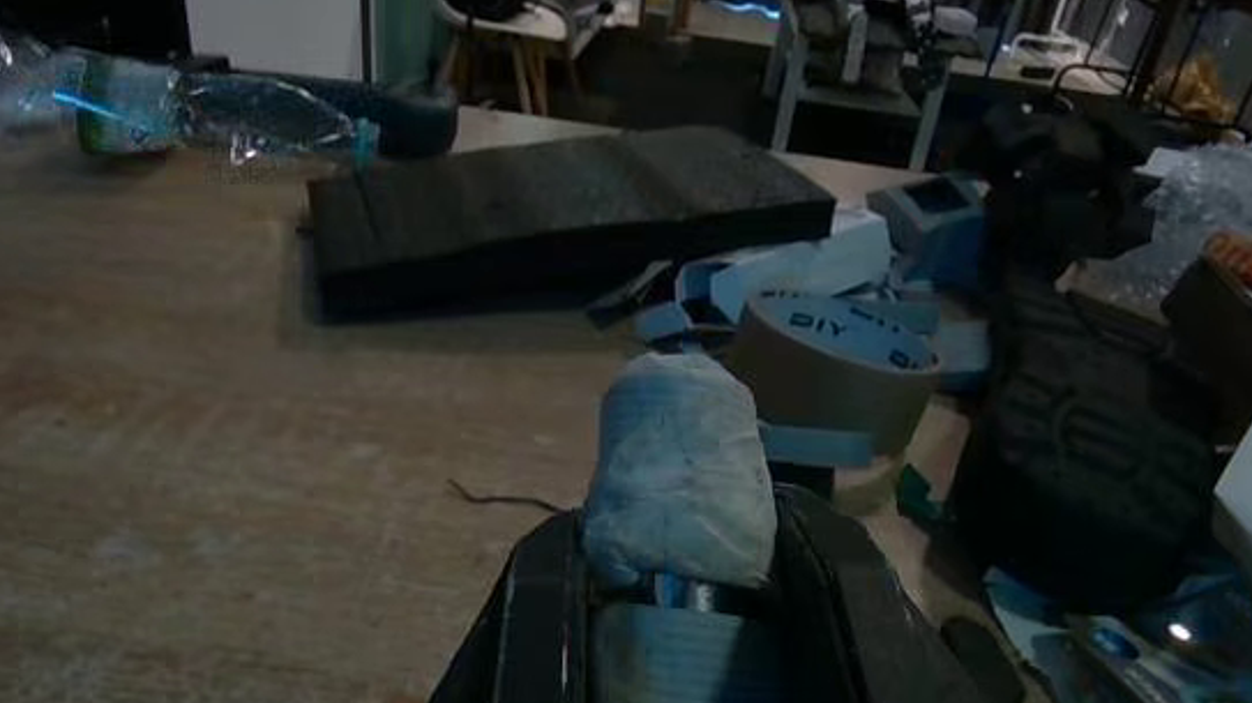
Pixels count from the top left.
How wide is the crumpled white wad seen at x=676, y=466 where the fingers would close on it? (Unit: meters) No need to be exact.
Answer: about 0.02 m
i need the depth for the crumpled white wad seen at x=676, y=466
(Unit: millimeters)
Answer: about 97 mm
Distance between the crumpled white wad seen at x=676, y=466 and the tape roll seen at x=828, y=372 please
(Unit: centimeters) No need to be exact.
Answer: about 22 cm
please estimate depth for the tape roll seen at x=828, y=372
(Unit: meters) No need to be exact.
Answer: about 0.30 m
